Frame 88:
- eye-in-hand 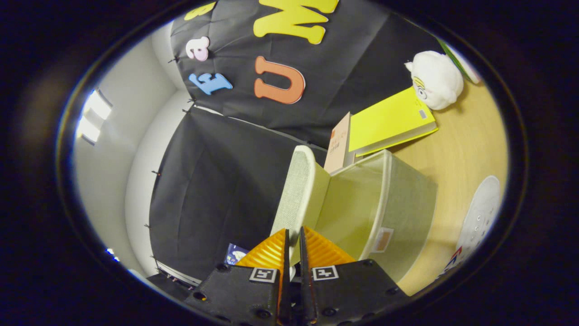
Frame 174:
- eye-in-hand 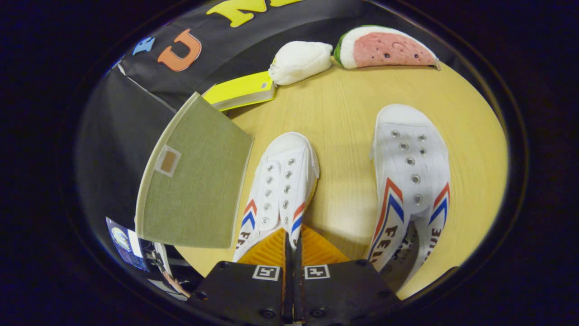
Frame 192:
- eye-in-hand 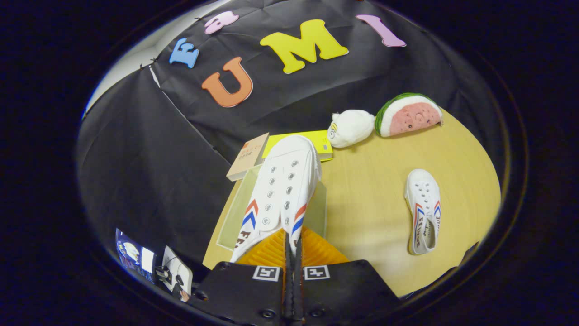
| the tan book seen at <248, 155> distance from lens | 62.7 centimetres |
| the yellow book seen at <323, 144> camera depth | 56.0 centimetres |
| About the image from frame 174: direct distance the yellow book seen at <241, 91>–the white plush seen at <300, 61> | 18.9 centimetres |
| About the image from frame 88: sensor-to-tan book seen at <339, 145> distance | 56.2 centimetres |
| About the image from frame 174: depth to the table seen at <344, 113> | 21.6 centimetres |
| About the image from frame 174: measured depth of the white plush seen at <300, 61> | 25.5 centimetres |
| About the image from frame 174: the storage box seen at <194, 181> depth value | 17.6 centimetres |
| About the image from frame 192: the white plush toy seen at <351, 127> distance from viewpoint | 47.2 centimetres |
